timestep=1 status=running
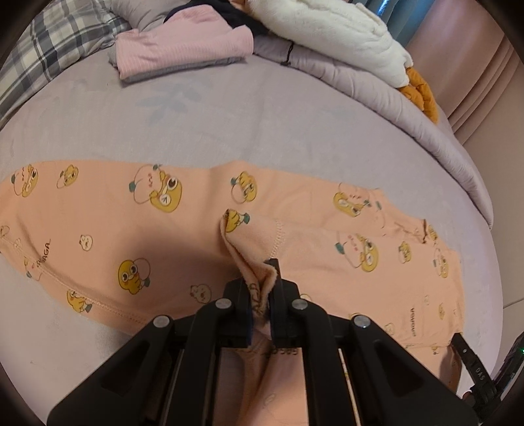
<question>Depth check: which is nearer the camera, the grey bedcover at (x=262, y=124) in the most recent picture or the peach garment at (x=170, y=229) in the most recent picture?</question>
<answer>Of the grey bedcover at (x=262, y=124) in the most recent picture and the peach garment at (x=170, y=229) in the most recent picture, the shallower in depth is the peach garment.</answer>
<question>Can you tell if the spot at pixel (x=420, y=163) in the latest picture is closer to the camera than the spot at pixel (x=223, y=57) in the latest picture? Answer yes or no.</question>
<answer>no</answer>
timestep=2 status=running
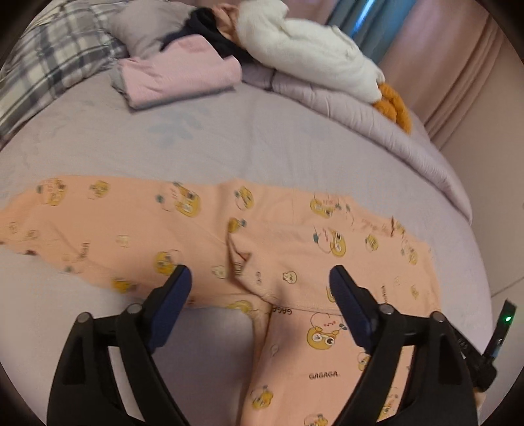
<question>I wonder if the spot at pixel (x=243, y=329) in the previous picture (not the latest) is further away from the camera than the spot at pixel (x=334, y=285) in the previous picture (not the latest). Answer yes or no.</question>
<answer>no</answer>
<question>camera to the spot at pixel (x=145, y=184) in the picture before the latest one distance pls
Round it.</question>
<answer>As far as I can tell, the spot at pixel (x=145, y=184) in the picture before the latest one is 5 in from the camera.</answer>
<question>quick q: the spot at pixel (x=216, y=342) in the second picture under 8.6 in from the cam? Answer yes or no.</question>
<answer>yes</answer>
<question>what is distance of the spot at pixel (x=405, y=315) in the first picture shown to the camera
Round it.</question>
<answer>The spot at pixel (x=405, y=315) in the first picture shown appears at a camera distance of 6 in.</answer>
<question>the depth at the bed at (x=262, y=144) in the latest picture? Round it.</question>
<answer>Looking through the camera, the bed at (x=262, y=144) in the latest picture is about 12 in away.</answer>
